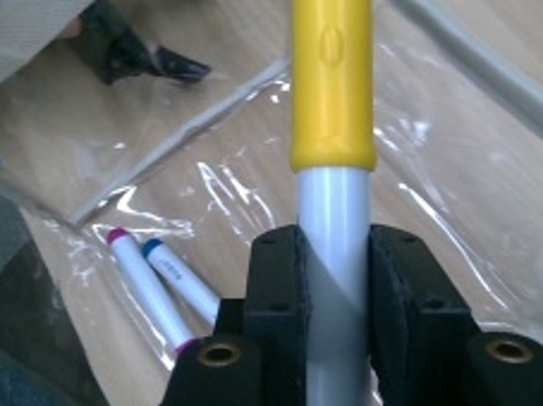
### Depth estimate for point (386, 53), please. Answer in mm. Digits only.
370

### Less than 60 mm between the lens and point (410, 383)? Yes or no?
no

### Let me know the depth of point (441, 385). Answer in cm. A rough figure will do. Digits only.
7

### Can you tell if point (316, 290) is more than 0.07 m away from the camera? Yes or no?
yes

